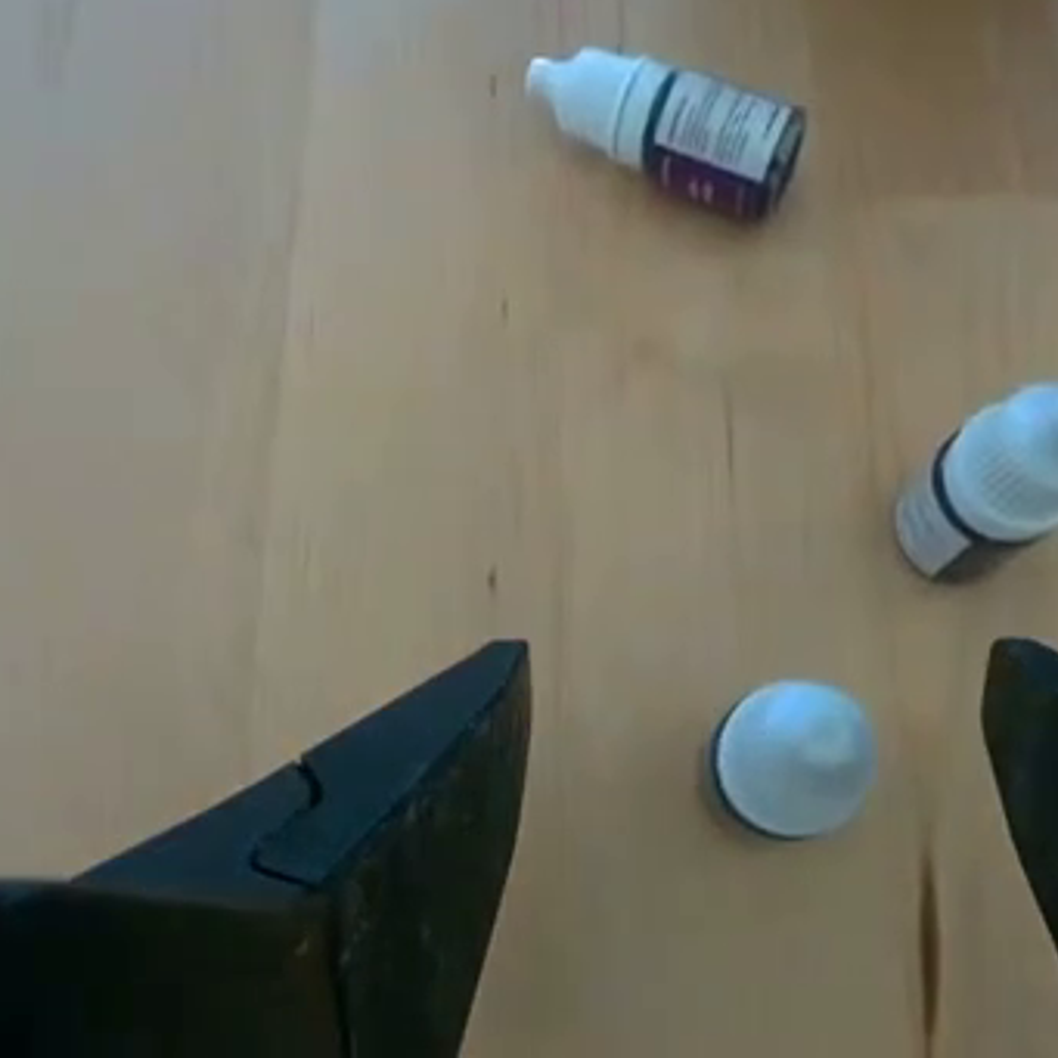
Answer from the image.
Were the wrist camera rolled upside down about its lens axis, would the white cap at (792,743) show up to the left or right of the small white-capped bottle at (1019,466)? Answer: Right.
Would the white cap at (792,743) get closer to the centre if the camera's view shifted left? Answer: No.
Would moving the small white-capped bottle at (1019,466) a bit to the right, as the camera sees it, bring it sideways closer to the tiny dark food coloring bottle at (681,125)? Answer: No.
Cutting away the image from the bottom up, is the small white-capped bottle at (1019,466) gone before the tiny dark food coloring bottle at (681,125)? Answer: Yes.
